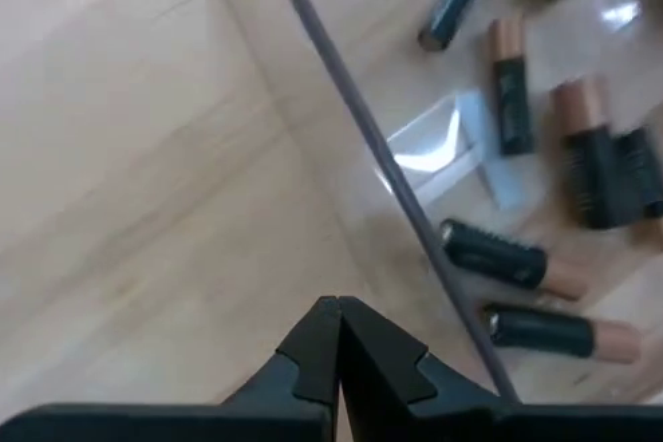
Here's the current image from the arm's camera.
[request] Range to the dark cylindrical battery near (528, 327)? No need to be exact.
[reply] It's about 6in away.
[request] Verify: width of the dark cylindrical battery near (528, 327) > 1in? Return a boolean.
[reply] False
